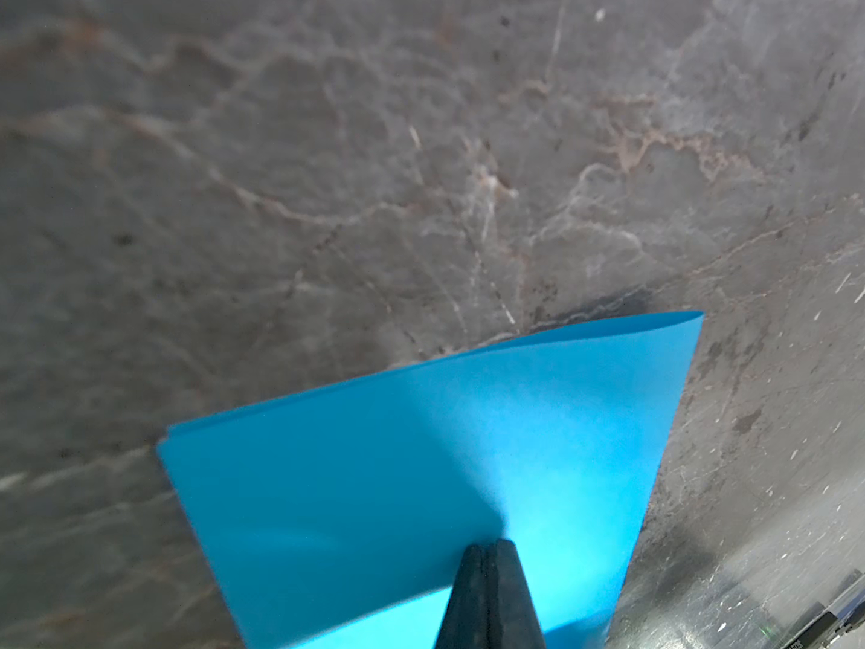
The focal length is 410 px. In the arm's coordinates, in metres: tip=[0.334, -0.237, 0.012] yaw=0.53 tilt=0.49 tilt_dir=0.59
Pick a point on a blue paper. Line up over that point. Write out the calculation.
Blue paper: at (339, 486)
Spot straight below the gripper: (478, 560)
Gap right in the picture ≈ -0.026 m
Gap up in the picture ≈ 0.036 m
Picture right, in the arm's axes = (cos(yaw), sin(yaw)) = (cos(0.53), sin(0.53)) = (0.863, 0.506)
Picture up, in the arm's axes = (-sin(yaw), cos(yaw)) = (-0.506, 0.863)
Move = gap right × picture right + gap up × picture up = -0.026 × (0.863, 0.506) + 0.036 × (-0.506, 0.863) = (-0.041, 0.018) m
Goal = tip + move = (0.334, -0.237) + (-0.041, 0.018) = (0.293, -0.219) m
Distance to move = √((-0.041)² + 0.018²) = 0.045 m
Already lined up (within 0.02 m)? 0.045 ≥ 0.02, so no
